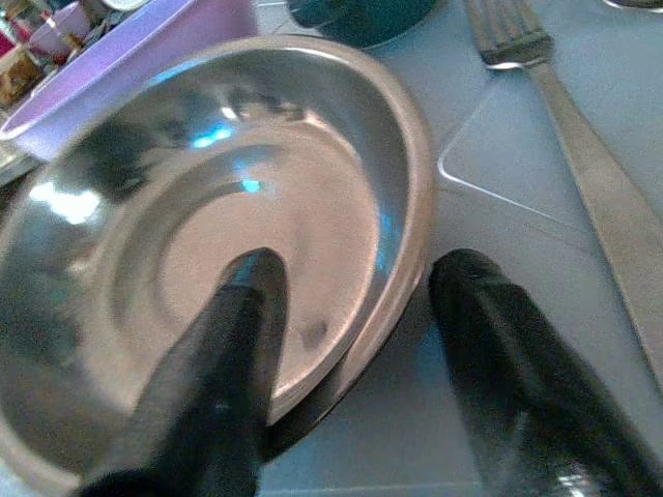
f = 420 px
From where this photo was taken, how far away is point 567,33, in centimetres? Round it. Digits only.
13

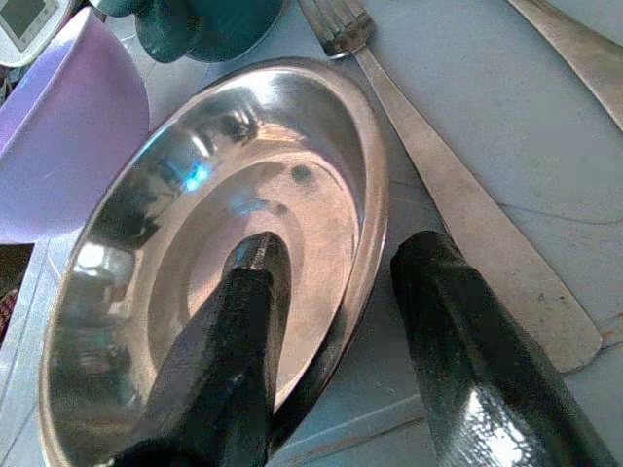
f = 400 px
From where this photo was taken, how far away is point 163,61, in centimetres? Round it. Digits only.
18

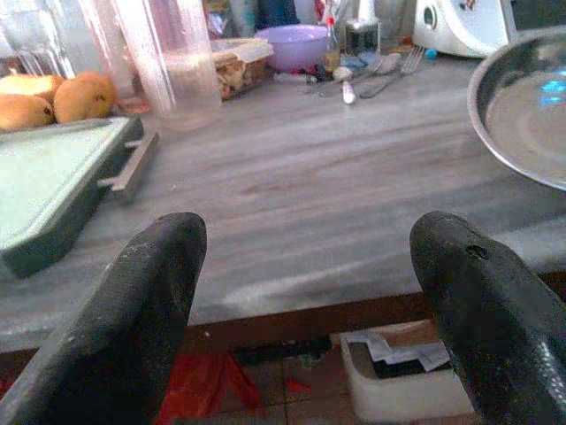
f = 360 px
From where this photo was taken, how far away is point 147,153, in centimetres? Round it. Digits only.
35

